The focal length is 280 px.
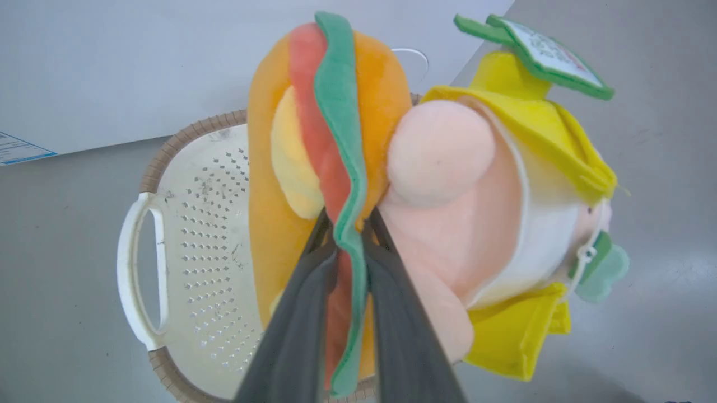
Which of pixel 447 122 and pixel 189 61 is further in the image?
pixel 189 61

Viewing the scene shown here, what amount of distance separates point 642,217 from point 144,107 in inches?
29.10

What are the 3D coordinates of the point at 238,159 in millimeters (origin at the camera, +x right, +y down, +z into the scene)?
(-126, -38, 296)

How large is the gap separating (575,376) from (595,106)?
468mm

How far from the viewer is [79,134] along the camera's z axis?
0.314 meters

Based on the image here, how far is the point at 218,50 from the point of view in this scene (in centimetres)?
23.7

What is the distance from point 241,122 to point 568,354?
0.507 m

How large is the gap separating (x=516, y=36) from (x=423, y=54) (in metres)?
0.216

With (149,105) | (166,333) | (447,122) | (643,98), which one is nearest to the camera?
(447,122)

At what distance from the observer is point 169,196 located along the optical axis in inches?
9.55

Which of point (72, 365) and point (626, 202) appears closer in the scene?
point (72, 365)

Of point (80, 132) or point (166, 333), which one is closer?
point (166, 333)

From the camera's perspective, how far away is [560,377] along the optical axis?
1.168 ft

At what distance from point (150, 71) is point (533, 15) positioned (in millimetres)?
668

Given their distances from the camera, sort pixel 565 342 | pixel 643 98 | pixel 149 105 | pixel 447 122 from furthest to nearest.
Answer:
pixel 643 98, pixel 565 342, pixel 149 105, pixel 447 122

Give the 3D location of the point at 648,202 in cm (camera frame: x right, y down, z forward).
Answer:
(50.6, 1.3, 44.5)

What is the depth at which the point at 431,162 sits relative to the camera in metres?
0.083

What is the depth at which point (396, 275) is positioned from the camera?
2.83 inches

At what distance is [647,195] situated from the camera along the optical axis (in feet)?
1.473

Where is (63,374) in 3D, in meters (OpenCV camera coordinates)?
(-0.356, 0.219, 0.308)

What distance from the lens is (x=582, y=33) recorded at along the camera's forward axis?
1.772 ft

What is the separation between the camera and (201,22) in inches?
8.13

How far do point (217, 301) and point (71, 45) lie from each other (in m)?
0.263
